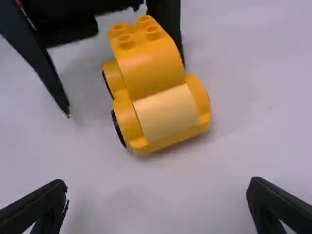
Input: What left/right and up/down correction puts the car at x=151, y=73 dead ahead of the jaws? Report lengths in mm.
Output: 3 mm to the left; 50 mm up
Input: Approach-axis distance from fingertips to the car at x=151, y=73, please. Report lengths in mm.
Output: 33 mm
